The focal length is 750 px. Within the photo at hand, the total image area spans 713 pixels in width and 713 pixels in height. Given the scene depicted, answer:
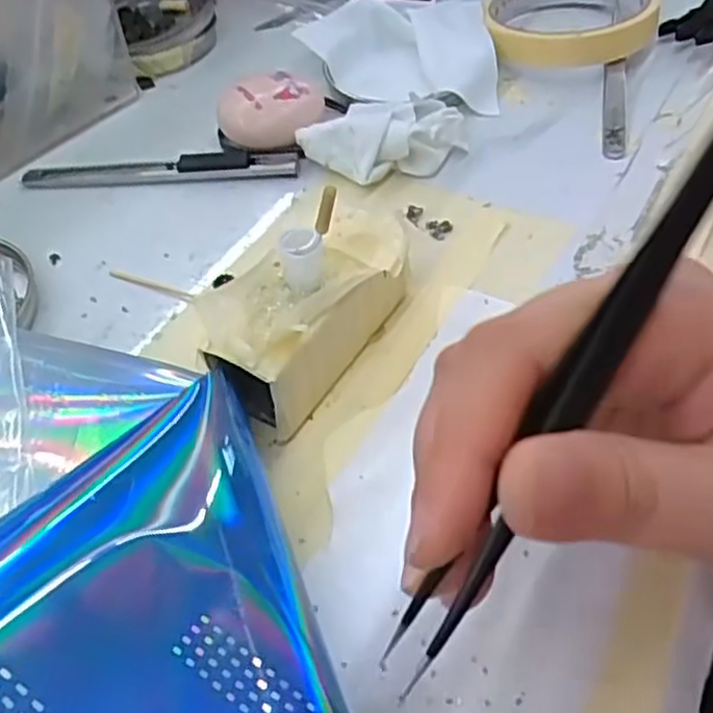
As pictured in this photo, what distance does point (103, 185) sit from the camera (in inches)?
13.43

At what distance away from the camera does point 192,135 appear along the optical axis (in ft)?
1.17

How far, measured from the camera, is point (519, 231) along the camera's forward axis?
30.1 centimetres

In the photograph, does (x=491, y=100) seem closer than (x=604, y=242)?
No

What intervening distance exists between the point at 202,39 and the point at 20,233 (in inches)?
6.32

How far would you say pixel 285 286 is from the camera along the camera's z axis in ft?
0.79

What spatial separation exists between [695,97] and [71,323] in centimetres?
29.6

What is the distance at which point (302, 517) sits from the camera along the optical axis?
224 millimetres

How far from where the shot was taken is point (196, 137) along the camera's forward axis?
1.160 feet

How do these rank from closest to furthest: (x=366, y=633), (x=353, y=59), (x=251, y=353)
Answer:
(x=366, y=633)
(x=251, y=353)
(x=353, y=59)

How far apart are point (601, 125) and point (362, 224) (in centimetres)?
14.6

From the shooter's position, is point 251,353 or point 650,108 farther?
point 650,108

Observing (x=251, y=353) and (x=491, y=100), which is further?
(x=491, y=100)

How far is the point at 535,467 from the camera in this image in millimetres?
128

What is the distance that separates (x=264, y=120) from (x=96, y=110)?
108 millimetres

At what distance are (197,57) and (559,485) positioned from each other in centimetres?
35.8

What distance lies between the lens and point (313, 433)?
0.799 feet

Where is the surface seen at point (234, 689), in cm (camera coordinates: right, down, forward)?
(-2.4, 6.7, 15.1)

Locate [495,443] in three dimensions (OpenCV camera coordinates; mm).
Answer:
(26, 16, 140)

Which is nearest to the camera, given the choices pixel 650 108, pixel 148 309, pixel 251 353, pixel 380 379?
pixel 251 353

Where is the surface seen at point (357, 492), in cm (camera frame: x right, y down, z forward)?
(0.0, 4.1, 22.6)

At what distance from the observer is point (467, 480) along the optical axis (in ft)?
0.46

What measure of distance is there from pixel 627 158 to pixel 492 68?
0.286 ft
